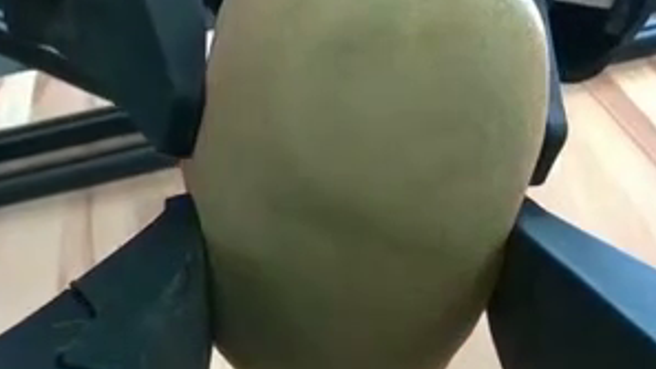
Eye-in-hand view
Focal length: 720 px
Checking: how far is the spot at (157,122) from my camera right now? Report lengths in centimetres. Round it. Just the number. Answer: 10
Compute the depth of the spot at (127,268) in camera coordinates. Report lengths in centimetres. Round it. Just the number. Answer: 8
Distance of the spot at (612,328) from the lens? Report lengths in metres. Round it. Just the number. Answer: 0.07
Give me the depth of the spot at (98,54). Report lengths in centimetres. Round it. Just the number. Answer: 13
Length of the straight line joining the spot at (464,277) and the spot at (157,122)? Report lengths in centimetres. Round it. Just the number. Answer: 5
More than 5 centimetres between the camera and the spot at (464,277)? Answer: Yes.
